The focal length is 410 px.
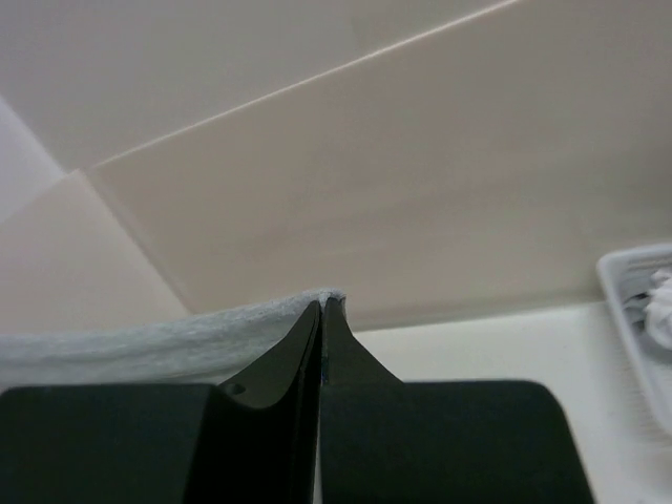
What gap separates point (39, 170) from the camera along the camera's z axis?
84.5cm

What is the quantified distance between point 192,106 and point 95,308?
0.496 m

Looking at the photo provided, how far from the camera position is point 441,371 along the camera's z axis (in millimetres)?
777

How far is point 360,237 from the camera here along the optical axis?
2.688ft

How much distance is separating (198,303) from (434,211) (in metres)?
0.685

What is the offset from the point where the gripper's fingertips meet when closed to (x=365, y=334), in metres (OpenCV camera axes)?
(0.068, 0.157, 0.780)

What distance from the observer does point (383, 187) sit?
0.734 meters

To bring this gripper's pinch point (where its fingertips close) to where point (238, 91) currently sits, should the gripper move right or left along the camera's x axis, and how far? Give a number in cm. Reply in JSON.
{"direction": "left", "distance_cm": 16.2}

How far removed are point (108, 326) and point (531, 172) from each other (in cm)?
91.0

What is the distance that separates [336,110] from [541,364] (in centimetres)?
55.2

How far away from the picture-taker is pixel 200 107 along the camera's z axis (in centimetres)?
73.0

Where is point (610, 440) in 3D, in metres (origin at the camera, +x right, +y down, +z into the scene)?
(0.386, 0.262, 0.578)

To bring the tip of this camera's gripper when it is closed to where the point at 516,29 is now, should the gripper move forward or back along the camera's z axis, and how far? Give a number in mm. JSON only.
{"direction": "forward", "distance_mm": 385}

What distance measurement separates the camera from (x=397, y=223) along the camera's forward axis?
776 mm

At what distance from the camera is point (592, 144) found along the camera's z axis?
1.975ft

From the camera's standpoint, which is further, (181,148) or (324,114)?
(181,148)

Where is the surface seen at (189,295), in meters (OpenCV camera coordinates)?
(-0.392, 0.105, 1.089)

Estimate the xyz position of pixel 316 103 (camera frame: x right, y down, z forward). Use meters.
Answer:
(-0.034, -0.245, 0.664)

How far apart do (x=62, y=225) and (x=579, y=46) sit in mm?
968

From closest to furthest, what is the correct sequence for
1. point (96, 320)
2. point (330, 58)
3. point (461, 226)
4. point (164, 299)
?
point (330, 58), point (461, 226), point (96, 320), point (164, 299)

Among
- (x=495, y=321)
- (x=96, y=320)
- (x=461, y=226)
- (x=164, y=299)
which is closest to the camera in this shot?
(x=461, y=226)

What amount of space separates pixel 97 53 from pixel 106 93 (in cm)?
7.1

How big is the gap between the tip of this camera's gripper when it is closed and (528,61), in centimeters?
55.9

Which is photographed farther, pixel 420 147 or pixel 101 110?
pixel 101 110

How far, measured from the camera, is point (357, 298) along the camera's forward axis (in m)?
0.932

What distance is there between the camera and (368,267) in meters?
0.865

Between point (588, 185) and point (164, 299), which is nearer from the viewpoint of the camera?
point (588, 185)
